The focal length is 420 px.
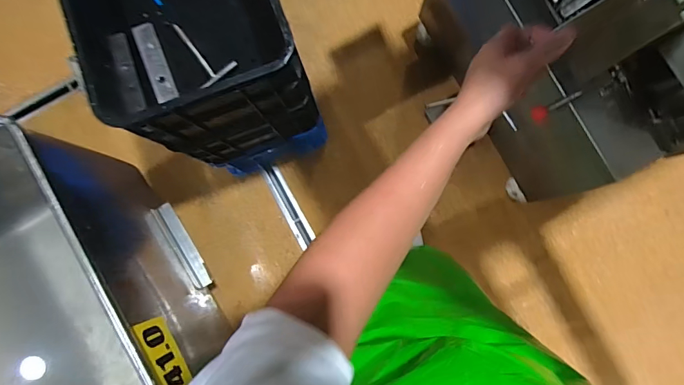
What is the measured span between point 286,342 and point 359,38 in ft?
4.24

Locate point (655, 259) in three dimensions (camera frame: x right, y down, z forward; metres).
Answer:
(1.002, 0.213, 1.354)

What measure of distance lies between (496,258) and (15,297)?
1378mm

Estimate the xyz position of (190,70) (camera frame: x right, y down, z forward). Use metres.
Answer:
(-0.333, -0.269, 0.935)

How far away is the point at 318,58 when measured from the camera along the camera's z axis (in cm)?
139.8

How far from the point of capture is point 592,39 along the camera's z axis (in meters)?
0.86

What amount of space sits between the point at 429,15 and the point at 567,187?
2.082 feet

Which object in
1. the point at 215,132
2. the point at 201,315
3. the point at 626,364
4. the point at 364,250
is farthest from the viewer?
the point at 626,364

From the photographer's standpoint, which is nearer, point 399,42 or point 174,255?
point 174,255

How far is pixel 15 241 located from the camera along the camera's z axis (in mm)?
1064

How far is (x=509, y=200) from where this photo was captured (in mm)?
1364

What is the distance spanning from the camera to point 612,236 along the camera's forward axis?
1.37 m

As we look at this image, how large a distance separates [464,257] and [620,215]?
20.31 inches

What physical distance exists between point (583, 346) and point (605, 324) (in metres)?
0.10

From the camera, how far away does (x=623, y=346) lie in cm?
134.6

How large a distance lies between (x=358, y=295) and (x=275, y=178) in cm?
113.3

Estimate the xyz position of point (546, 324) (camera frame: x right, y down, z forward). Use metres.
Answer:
(0.659, 0.425, 1.366)

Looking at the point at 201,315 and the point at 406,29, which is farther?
the point at 406,29

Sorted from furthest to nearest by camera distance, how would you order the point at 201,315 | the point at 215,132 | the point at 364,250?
the point at 201,315
the point at 215,132
the point at 364,250

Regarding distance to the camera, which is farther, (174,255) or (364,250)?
(174,255)

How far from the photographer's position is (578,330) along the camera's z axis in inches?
53.55

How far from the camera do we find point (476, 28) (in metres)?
1.10

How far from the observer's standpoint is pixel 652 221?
134.8 centimetres
